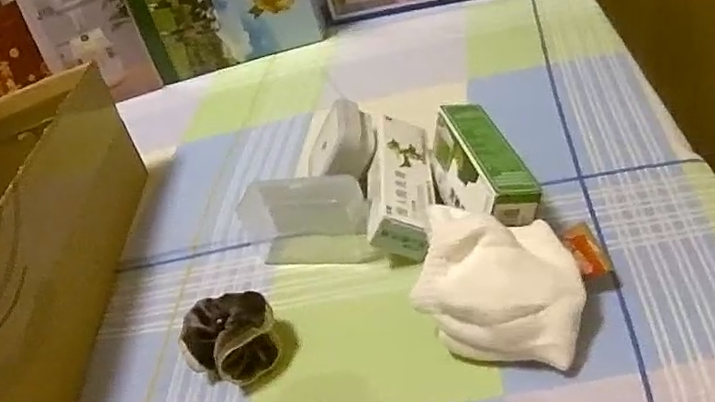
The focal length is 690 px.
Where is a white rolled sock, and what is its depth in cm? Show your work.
Pixel: (499, 298)
Endpoints: (418, 277), (586, 302)
Apparent size = sqrt((586 - 418)**2 + (302 - 277)**2) = 170 px
Physical size ~ 9.0 cm
Depth = focal length * physical size / apparent size = 690 * 9.0 / 170 = 36.5 cm
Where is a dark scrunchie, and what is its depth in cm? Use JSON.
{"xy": [240, 343], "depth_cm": 38.0}
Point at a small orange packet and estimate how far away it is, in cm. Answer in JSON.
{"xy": [588, 254], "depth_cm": 39.3}
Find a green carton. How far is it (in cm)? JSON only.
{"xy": [489, 157], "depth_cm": 41.7}
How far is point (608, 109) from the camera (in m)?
0.53
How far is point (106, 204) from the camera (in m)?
0.52
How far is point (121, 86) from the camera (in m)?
0.75
